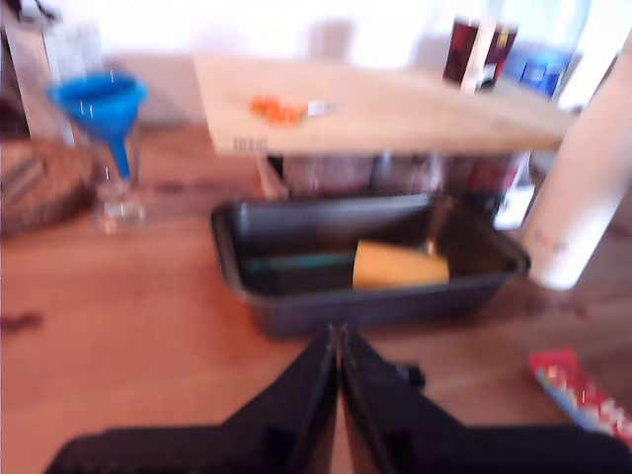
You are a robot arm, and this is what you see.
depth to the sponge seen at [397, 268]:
43.4 centimeters.
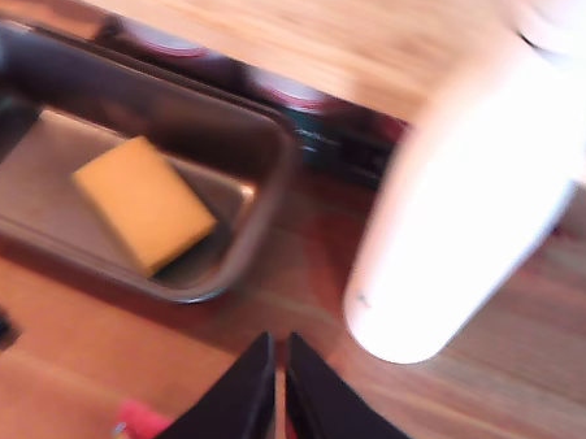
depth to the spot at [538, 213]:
24.5 centimeters.
